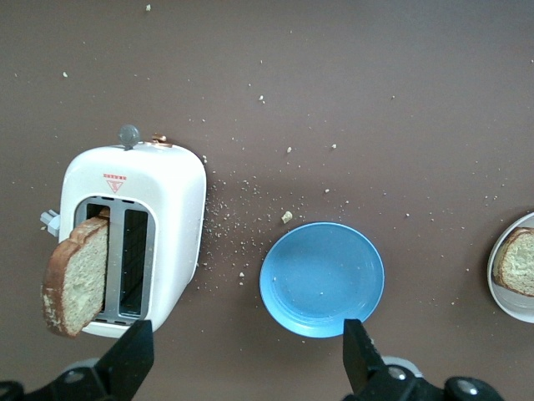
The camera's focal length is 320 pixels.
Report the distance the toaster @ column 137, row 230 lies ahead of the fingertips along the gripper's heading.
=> Looks like 0.228 metres.
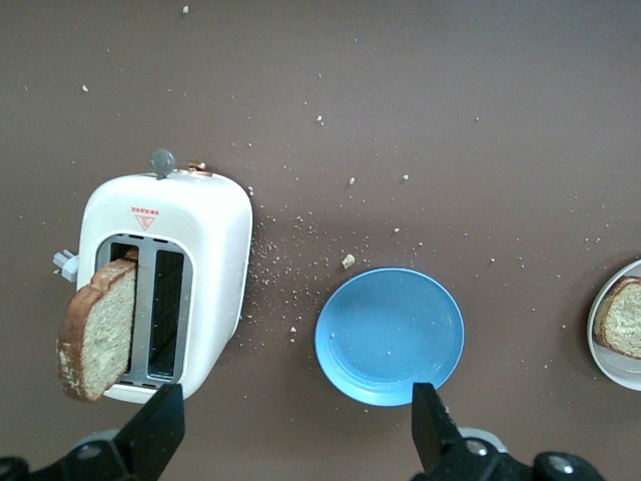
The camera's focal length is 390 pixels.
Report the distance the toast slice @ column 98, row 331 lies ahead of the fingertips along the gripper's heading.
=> Looks like 0.144 metres.
